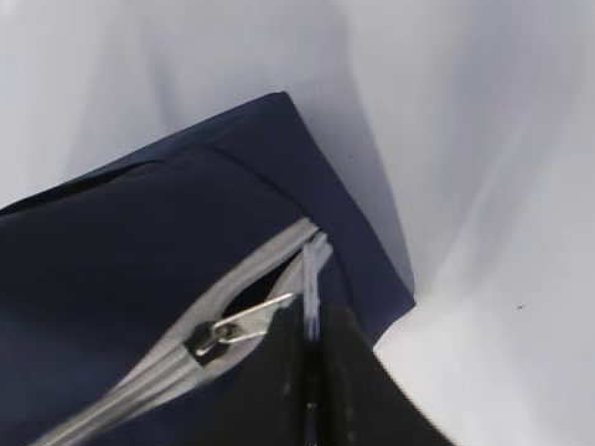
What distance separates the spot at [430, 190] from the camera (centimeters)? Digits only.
30.5
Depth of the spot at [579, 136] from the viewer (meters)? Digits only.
0.275
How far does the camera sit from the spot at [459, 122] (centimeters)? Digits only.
29.3
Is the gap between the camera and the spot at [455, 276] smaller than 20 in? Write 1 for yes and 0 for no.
1
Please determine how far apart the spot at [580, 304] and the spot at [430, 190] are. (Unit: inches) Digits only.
3.5
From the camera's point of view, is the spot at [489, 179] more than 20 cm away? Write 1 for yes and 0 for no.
1
